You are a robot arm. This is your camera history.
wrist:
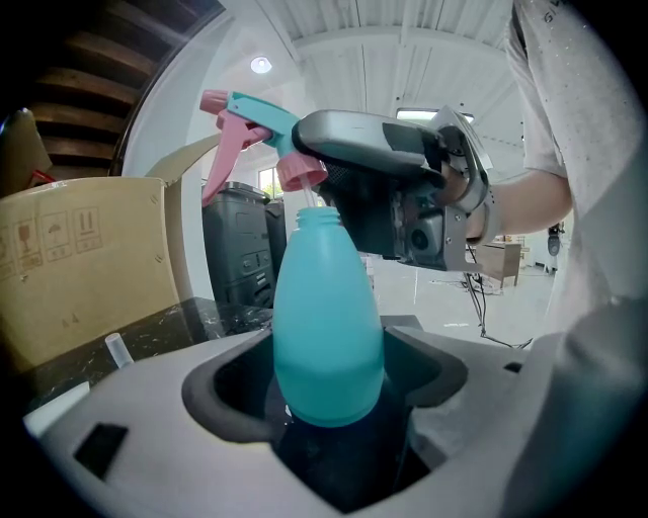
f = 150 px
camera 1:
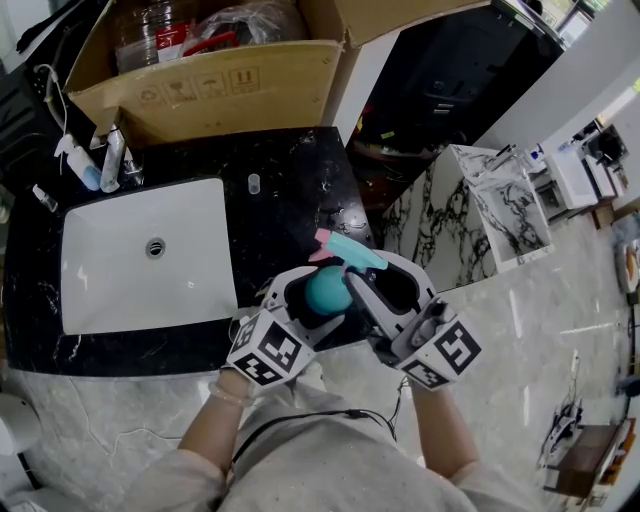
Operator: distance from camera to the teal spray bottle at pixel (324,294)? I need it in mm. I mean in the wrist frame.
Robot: Approximately 86 millimeters.
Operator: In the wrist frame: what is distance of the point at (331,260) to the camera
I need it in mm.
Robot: Approximately 90 millimeters.
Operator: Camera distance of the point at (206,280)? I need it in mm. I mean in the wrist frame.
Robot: Approximately 539 millimeters.
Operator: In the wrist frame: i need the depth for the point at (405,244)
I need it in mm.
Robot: Approximately 143 millimeters.
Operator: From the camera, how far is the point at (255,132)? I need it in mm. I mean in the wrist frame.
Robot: Approximately 67 millimeters.
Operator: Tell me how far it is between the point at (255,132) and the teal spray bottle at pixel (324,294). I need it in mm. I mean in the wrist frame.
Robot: Approximately 102 millimeters.
